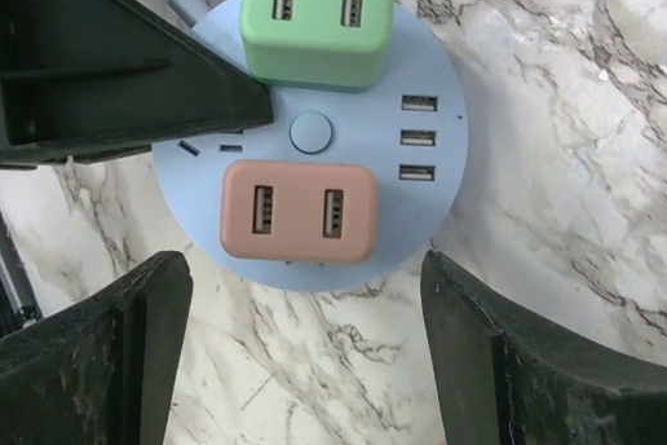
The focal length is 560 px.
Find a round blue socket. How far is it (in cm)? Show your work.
Position in the image: (309, 133)
Opposite edges: (290, 132), (332, 132)
Size in the image = 332 - 290 = 42 px
True size: about 1.4 cm
Distance from the camera = focal length * true size / size in the image = 560 * 1.4 / 42 = 18.7 cm
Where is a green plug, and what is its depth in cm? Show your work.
Position in the image: (317, 10)
Opposite edges: (240, 15), (392, 29)
Size in the image = sqrt((392 - 240)^2 + (29 - 15)^2) = 153 px
True size: about 4.0 cm
Distance from the camera = focal length * true size / size in the image = 560 * 4.0 / 153 = 14.6 cm
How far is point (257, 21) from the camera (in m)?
0.146
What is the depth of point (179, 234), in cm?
30.4
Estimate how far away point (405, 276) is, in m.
0.229
